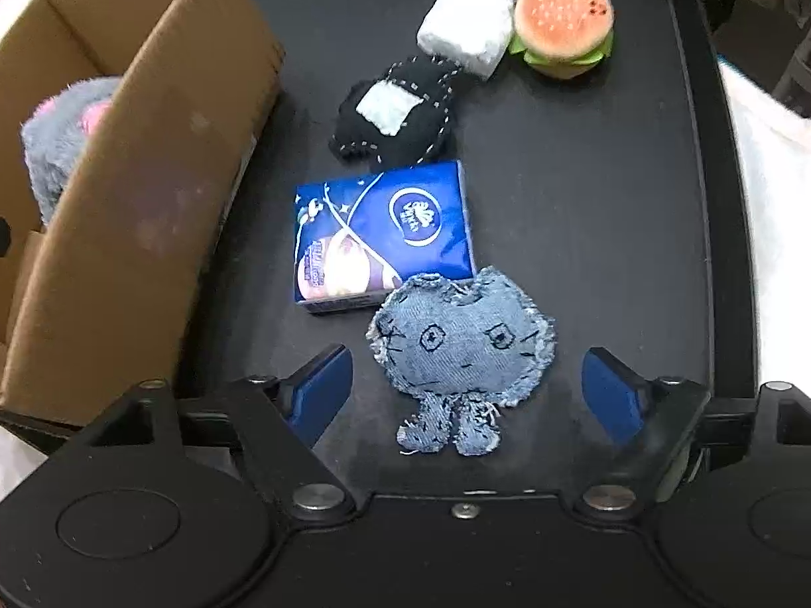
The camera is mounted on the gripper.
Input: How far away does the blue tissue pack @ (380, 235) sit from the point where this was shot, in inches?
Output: Maybe 7.4 in.
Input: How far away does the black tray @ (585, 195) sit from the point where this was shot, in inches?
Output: Maybe 8.3 in.
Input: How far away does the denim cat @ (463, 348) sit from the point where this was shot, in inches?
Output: Maybe 6.5 in.
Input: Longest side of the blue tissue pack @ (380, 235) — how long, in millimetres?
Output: close to 70 mm
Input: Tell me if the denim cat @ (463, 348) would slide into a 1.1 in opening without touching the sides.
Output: No.
